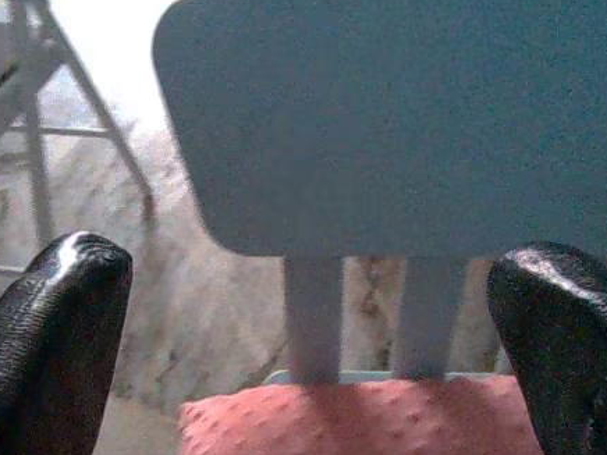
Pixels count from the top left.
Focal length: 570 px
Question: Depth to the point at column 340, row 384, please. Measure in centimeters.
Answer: 46.5

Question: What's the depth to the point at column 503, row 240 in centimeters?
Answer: 39.3

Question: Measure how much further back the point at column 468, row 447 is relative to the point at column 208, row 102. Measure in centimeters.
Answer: 7.0

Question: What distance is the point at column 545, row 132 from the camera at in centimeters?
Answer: 34.6

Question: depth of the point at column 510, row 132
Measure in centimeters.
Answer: 34.6

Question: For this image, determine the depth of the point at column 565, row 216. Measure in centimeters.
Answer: 38.1

